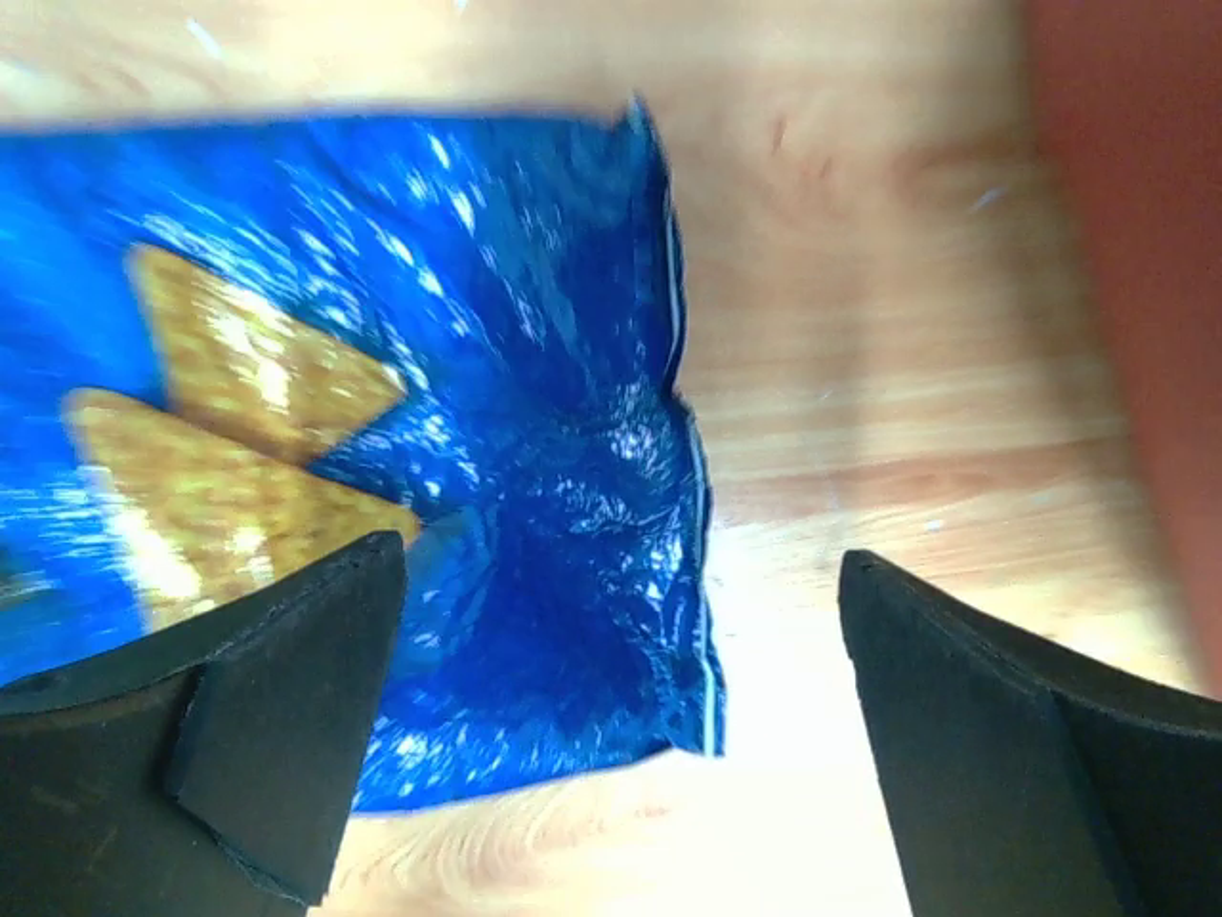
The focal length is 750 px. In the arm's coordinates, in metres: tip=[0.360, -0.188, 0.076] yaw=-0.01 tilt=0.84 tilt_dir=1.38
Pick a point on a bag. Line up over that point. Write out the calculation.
Bag: at (291, 339)
Spot straight below the gripper: (582, 522)
Offset right in the picture ≈ -0.074 m
Offset up in the picture ≈ 0.046 m
Picture right, in the arm's axes = (cos(yaw), sin(yaw)) = (cos(-0.01), sin(-0.01)) = (1.000, -0.010)
Picture up, in the arm's axes = (-sin(yaw), cos(yaw)) = (0.010, 1.000)
Move = offset right * picture right + offset up * picture up = -0.074 * (1.000, -0.010) + 0.046 * (0.010, 1.000) = (-0.074, 0.047) m
Goal = tip + move = (0.360, -0.188) + (-0.074, 0.047) = (0.286, -0.141) m
Length of the move = sqrt((-0.074)^2 + 0.047^2) = 0.088 m
Already lined up (within 0.02 m)? 0.088 >= 0.02, so no
